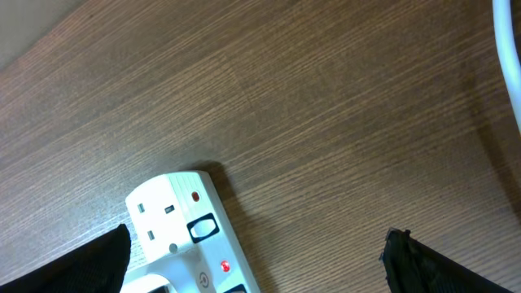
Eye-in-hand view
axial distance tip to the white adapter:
2.0 inches.
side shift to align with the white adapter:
Left 1.6 inches.
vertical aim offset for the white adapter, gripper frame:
Down 2.6 inches.
